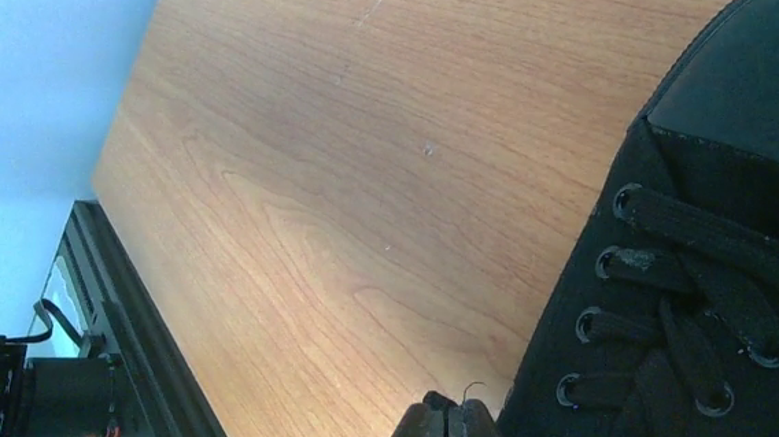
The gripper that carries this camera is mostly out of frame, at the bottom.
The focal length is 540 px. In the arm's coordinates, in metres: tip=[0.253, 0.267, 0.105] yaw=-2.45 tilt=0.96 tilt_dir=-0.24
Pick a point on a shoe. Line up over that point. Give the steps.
Shoe: at (687, 421)
Where the gripper would land: (567, 419)
Error right in the image ~ 0.025 m
Error up in the image ~ 0.000 m
Image right, in the arm's axes = (cos(yaw), sin(yaw)) = (cos(-2.45), sin(-2.45)) = (-0.770, -0.638)
Image up, in the arm's axes = (-sin(yaw), cos(yaw)) = (0.638, -0.770)
Move = error right * image right + error up * image up = 0.025 * (-0.770, -0.638) + 0.000 * (0.638, -0.770) = (-0.019, -0.016) m
New position = tip + move = (0.253, 0.267) + (-0.019, -0.016) = (0.234, 0.251) m
Length of the move = sqrt((-0.019)**2 + (-0.016)**2) = 0.025 m
Lined up to begin with (within 0.02 m)? 0.025 >= 0.02, so no
